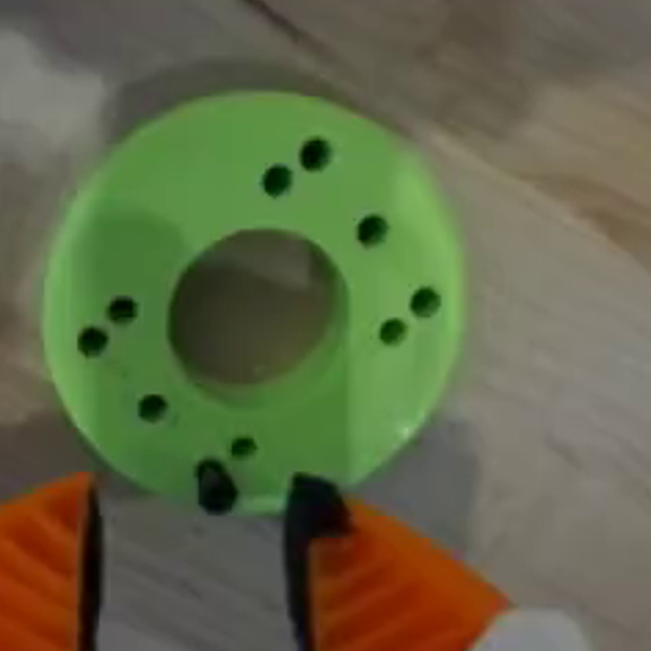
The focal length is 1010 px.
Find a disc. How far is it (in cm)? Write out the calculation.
Pixel: (346, 401)
Endpoints: (42, 302), (464, 302)
Size in pixels = 464 - 42 = 422 px
Physical size: about 8.6 cm
Depth = focal length * physical size / size in pixels = 1010 * 8.6 / 422 = 20.6 cm
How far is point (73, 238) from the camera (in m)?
0.197
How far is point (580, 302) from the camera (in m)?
0.230
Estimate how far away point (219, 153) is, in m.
0.193
